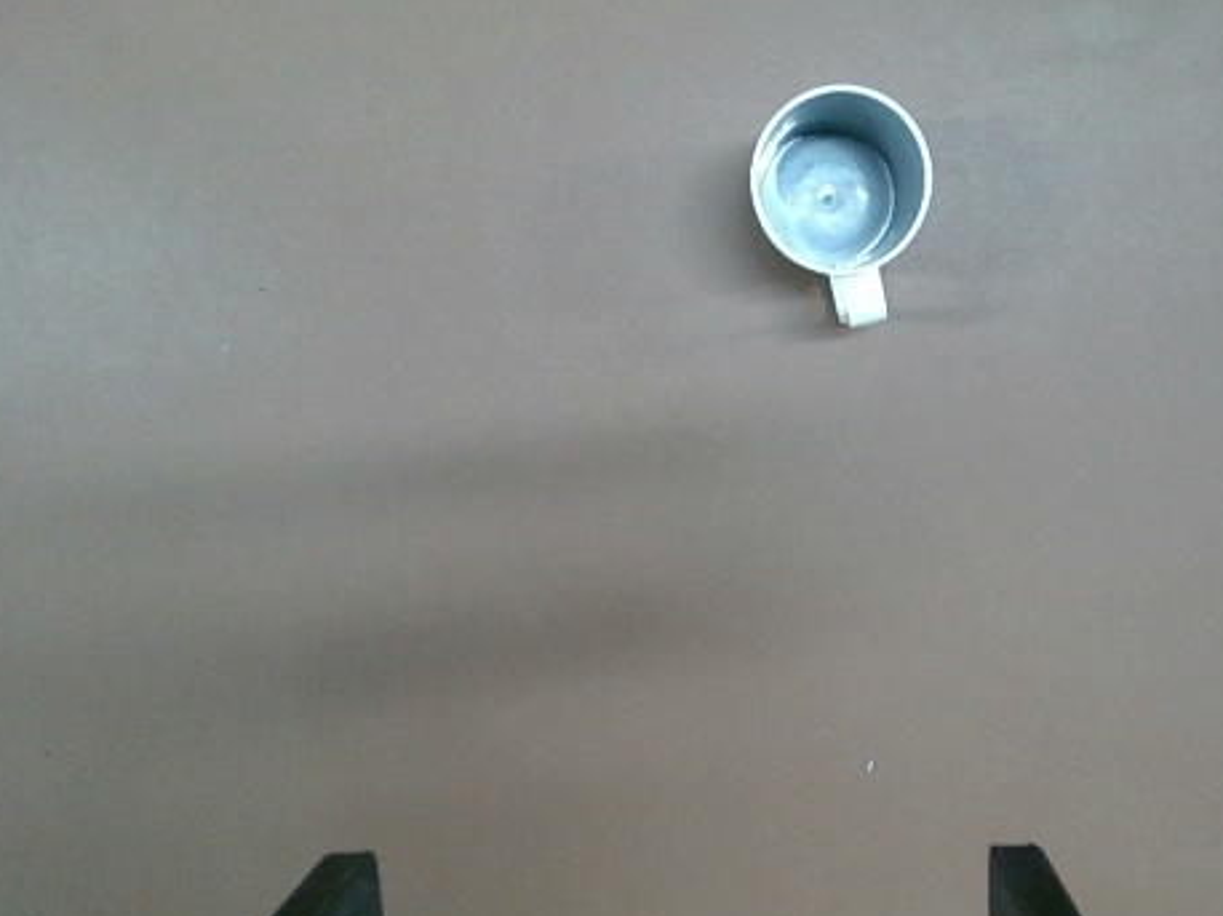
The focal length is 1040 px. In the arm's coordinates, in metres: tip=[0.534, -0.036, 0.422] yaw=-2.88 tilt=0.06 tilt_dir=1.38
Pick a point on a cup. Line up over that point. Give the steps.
Cup: at (842, 174)
Spot straight below the gripper: (751, 461)
Error right in the picture ≈ 0.052 m
Error up in the picture ≈ 0.154 m
Picture right, in the arm's axes = (cos(yaw), sin(yaw)) = (cos(-2.88), sin(-2.88)) = (-0.966, -0.259)
Picture up, in the arm's axes = (-sin(yaw), cos(yaw)) = (0.259, -0.966)
Move = error right × picture right + error up × picture up = 0.052 × (-0.966, -0.259) + 0.154 × (0.259, -0.966) = (-0.010, -0.162) m
New position = tip + move = (0.534, -0.036) + (-0.010, -0.162) = (0.524, -0.198) m
Length of the move = √((-0.010)² + (-0.162)²) = 0.162 m
Lined up before moving (within 0.02 m)? 0.162 ≥ 0.02, so no
